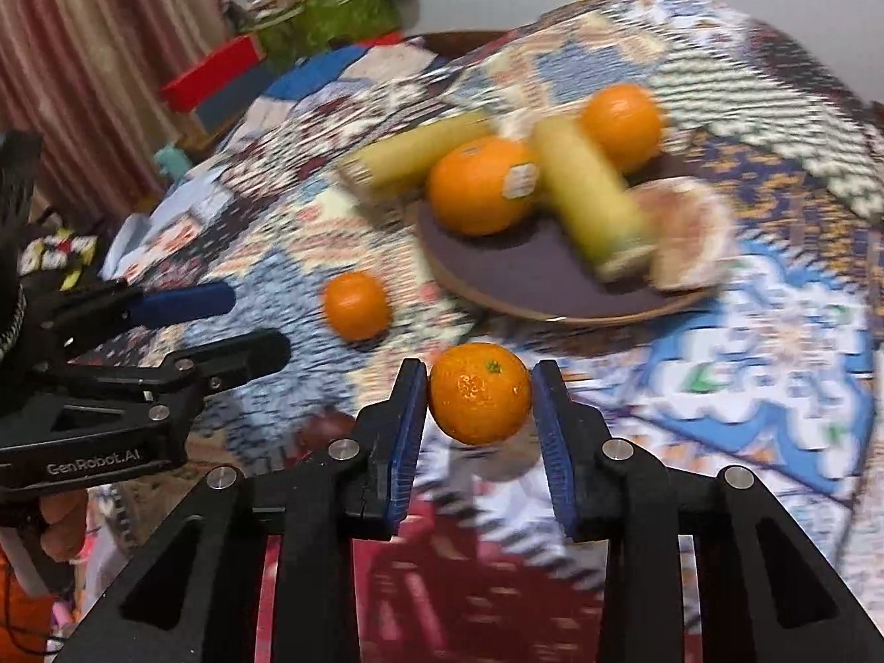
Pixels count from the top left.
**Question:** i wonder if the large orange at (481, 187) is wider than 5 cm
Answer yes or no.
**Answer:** Yes

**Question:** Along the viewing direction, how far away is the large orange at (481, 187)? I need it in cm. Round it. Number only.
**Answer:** 21

